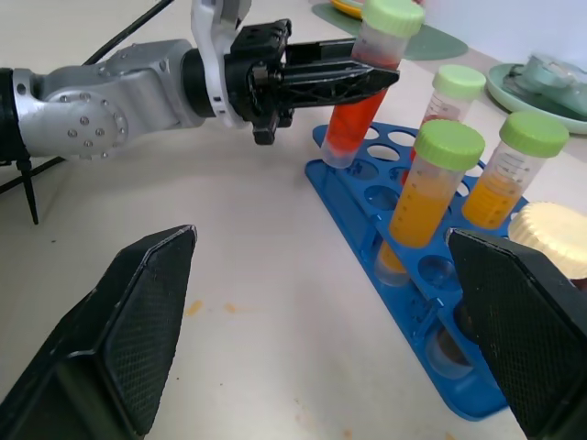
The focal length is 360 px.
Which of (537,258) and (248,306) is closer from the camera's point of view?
(537,258)

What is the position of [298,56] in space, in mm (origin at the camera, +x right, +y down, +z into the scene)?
(4, -111, 246)

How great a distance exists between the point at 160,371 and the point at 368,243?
0.674 ft

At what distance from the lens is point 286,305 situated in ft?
0.792

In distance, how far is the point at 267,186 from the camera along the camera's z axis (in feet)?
1.067

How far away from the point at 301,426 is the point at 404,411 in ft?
0.193

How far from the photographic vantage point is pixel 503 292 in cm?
7.5

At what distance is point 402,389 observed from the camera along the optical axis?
0.688 ft

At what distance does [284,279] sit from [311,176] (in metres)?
0.115

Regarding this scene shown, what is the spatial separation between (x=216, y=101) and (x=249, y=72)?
0.028 meters

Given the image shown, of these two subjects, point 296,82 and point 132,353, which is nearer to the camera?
point 132,353

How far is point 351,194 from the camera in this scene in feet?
0.876

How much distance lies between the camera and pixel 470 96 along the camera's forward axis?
0.816 ft

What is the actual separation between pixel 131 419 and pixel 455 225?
237mm

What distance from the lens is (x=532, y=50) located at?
58.6 centimetres

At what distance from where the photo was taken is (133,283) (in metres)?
0.065

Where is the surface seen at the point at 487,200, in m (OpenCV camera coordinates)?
(0.130, -0.013, 0.239)

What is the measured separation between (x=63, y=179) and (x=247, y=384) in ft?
0.752

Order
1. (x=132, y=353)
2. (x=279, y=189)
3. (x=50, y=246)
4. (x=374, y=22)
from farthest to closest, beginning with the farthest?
(x=279, y=189), (x=50, y=246), (x=374, y=22), (x=132, y=353)

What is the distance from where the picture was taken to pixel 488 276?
0.080 m

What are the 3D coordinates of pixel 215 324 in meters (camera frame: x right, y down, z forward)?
(-0.048, 0.066, 0.226)

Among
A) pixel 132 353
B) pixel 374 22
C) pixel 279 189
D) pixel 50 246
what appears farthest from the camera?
pixel 279 189

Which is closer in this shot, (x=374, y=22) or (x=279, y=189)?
(x=374, y=22)
